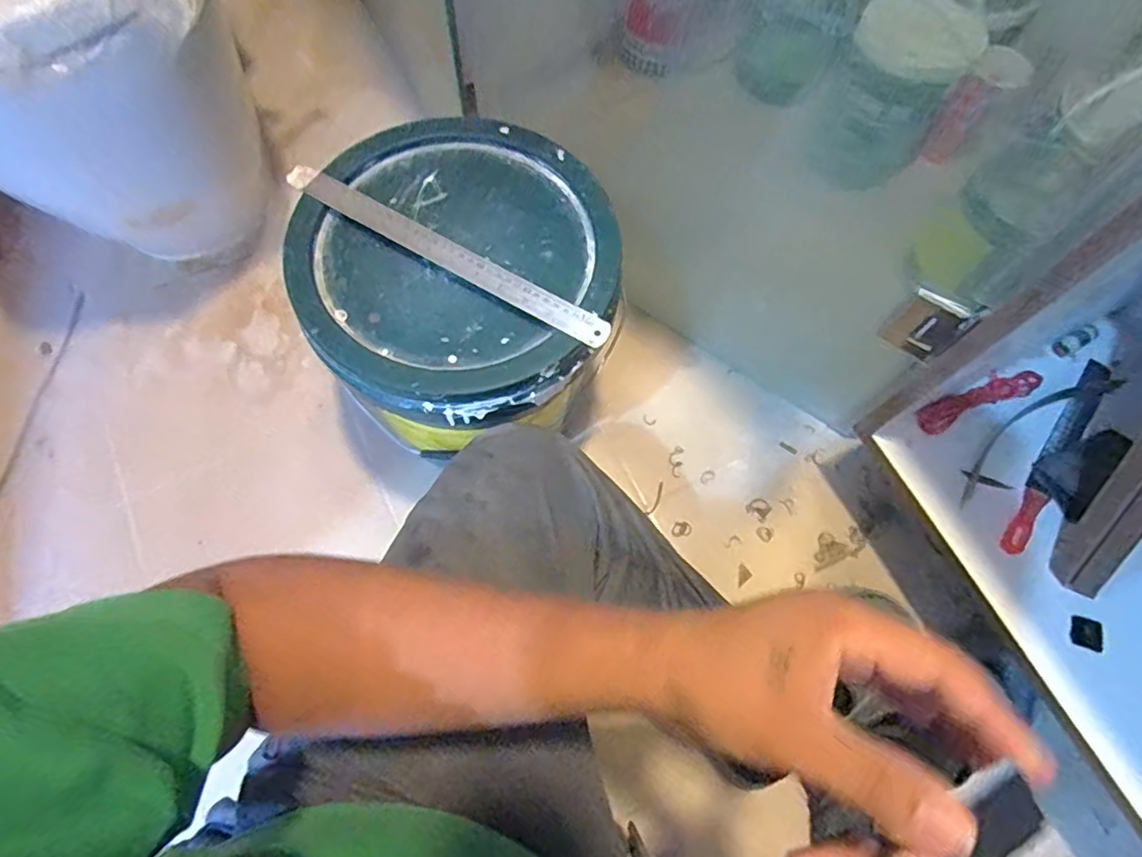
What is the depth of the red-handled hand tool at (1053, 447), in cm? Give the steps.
Opposite edges: (1108, 366), (1001, 550)
Real size across the line of sight ≈ 23.9 cm
Size in the image = √((1108 − 1001)² + (550 − 366)²) = 213 px
Focal length ≈ 610 px
Distance = focal length × real size ÷ size in the image = 610 × 23.9 ÷ 213 = 68.4 cm
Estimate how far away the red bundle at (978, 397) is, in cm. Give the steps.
Opposite edges: (916, 425), (1037, 373)
Real size across the line of sight ≈ 15.2 cm
Size in the image = √((1037 − 916)² + (425 − 373)²) = 132 px
Distance = focal length × real size ÷ size in the image = 610 × 15.2 ÷ 132 = 70.2 cm
